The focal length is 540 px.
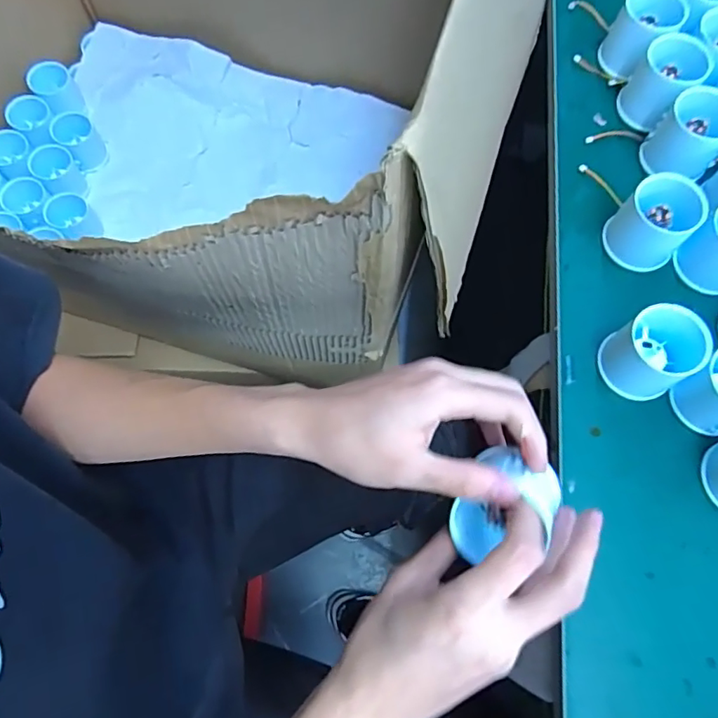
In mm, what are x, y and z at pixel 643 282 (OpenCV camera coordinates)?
(227, -60, 433)

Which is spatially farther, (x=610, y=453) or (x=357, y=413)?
(x=610, y=453)

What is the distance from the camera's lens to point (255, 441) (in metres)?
0.309

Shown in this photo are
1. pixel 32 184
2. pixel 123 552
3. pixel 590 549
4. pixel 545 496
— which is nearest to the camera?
pixel 590 549

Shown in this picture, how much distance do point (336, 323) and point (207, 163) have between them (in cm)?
42.3

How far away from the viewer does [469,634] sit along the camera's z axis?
0.238 metres

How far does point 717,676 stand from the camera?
332 millimetres

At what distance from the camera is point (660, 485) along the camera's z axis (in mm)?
376

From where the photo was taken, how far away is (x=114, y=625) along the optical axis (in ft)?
1.137

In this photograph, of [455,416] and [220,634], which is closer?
[455,416]

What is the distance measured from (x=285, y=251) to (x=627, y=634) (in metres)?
0.334

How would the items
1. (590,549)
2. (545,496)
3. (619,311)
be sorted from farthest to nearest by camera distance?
(619,311) → (545,496) → (590,549)

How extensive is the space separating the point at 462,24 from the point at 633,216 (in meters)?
0.198

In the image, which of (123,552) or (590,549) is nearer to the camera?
(590,549)

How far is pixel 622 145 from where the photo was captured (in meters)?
0.476

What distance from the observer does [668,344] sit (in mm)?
396

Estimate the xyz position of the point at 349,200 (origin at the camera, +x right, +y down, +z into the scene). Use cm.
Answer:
(-0.5, -8.5, 29.4)

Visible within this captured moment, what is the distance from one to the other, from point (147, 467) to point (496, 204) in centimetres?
98.0

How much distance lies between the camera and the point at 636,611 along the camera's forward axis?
0.345m

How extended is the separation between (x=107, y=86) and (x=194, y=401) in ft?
2.088

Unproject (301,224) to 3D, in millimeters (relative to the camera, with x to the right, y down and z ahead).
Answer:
(-35, -81, 332)

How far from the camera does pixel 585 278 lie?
0.431 m

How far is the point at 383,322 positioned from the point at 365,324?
15 millimetres
